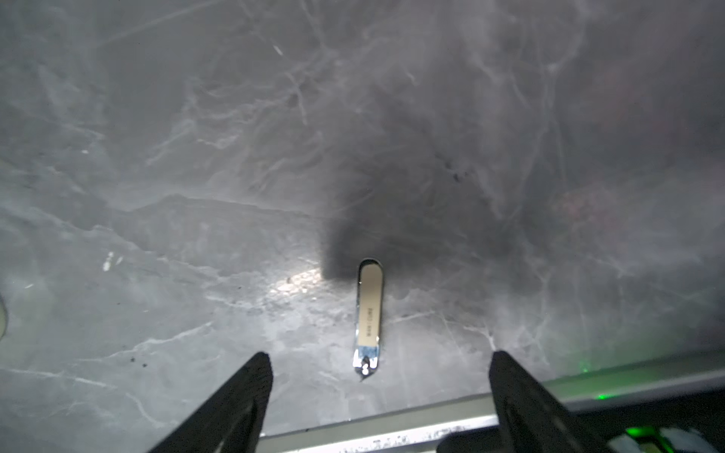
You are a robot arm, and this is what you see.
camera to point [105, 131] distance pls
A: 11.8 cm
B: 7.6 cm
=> A
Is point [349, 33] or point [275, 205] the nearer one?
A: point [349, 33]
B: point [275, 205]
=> A
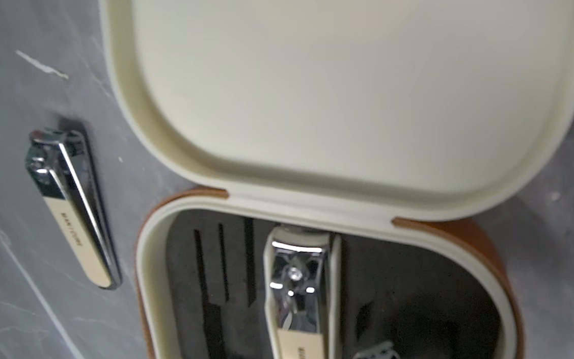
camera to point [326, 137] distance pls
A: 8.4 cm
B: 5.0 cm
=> A
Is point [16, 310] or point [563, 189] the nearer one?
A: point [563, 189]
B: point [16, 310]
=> A
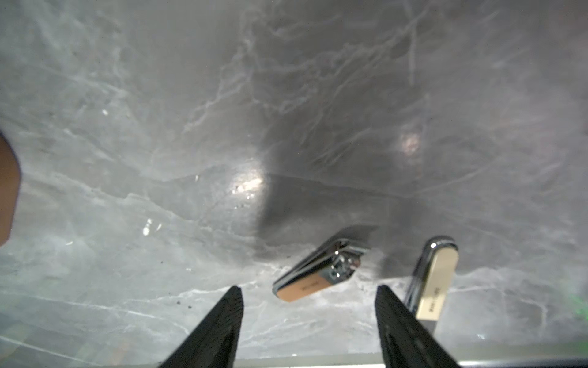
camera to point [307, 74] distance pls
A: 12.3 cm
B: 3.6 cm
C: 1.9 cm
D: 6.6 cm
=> D
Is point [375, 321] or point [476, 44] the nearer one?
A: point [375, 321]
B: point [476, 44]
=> B
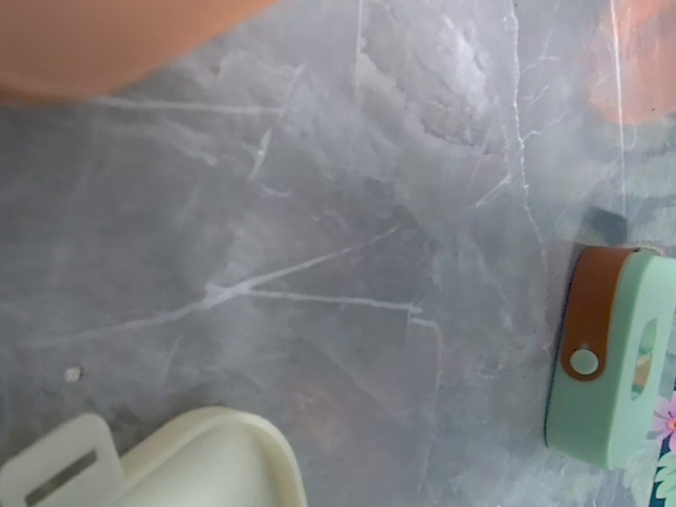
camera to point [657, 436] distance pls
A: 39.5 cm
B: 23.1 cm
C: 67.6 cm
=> C
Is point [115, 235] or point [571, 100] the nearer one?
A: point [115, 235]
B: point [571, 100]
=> A
